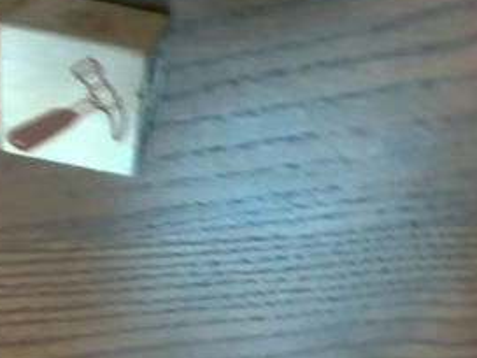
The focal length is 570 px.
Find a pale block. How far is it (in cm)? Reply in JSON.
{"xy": [76, 41], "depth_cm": 11.3}
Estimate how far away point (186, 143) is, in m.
0.15
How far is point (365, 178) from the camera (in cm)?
15.5
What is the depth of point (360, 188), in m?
0.16
